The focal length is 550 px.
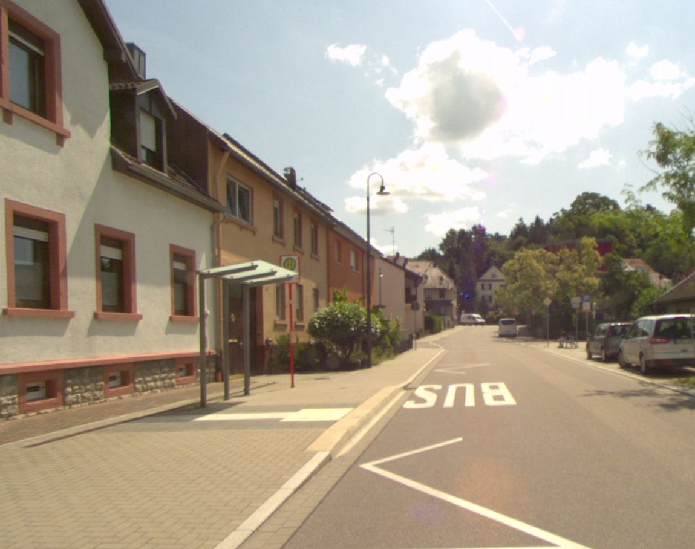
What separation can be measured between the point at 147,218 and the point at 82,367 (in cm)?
392

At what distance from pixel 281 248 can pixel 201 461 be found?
15337 mm

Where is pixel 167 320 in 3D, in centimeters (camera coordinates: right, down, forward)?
(-407, 117, 1437)

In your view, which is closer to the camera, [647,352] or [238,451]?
[238,451]

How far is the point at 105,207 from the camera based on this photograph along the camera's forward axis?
12564mm

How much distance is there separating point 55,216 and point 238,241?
728cm

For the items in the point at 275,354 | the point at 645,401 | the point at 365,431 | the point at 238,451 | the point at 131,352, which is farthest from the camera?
the point at 275,354

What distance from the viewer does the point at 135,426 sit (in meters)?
9.92

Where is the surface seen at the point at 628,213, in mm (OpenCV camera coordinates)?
(7133, -1577, 12941)

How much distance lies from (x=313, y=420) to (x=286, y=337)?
12374 mm

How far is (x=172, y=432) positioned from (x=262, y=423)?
1312 millimetres

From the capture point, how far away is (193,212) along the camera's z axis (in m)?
16.0

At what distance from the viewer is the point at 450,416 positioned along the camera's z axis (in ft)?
32.2

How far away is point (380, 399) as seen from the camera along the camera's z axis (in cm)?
1135

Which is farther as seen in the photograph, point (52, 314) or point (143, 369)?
point (143, 369)

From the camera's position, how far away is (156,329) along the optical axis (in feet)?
45.5

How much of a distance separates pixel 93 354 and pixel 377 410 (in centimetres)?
577

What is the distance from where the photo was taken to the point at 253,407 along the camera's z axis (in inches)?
444

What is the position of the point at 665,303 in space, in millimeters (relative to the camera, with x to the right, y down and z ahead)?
(23092, 1964, 36041)

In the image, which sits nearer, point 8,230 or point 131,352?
point 8,230

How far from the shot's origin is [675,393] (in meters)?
11.9

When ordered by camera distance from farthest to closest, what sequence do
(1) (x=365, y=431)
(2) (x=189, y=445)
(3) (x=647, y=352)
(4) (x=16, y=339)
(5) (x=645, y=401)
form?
1. (3) (x=647, y=352)
2. (5) (x=645, y=401)
3. (4) (x=16, y=339)
4. (1) (x=365, y=431)
5. (2) (x=189, y=445)

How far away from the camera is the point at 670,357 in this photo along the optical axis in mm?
13288
